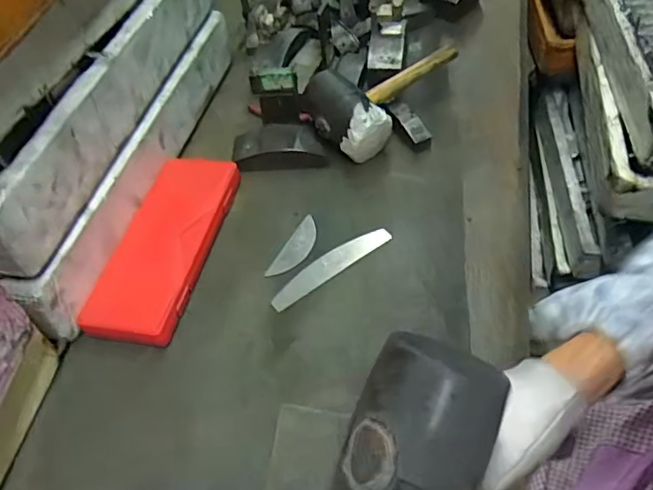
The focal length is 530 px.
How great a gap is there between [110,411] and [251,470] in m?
0.155

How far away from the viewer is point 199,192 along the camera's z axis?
64.0 centimetres

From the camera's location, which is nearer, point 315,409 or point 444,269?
point 315,409

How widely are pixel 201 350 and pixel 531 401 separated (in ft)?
1.107

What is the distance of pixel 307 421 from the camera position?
0.482 m

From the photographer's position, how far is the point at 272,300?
1.878 feet

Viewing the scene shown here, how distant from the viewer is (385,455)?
250 mm

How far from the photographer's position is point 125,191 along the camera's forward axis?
622mm

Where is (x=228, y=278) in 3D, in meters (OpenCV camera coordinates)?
(-0.110, 0.037, 0.598)

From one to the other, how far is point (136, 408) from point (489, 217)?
1.444 feet

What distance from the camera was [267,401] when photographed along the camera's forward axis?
0.502 m

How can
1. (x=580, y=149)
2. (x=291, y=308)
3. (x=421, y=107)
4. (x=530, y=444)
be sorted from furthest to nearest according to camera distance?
(x=580, y=149), (x=421, y=107), (x=291, y=308), (x=530, y=444)

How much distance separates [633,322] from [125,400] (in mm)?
439

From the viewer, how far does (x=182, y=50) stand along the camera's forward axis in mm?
741

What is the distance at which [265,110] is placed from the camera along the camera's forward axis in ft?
2.275

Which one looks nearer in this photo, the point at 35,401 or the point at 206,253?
the point at 35,401

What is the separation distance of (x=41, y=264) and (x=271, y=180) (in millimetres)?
298

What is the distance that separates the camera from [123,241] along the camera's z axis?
0.591 metres

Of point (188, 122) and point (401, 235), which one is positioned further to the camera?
point (188, 122)

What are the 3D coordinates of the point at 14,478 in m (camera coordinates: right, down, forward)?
(-0.277, 0.207, 0.469)

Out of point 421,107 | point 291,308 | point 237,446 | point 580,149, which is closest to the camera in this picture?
point 237,446

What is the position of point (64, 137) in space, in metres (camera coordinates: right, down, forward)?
(-0.249, -0.102, 0.502)

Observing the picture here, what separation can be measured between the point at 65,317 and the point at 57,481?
0.506 ft
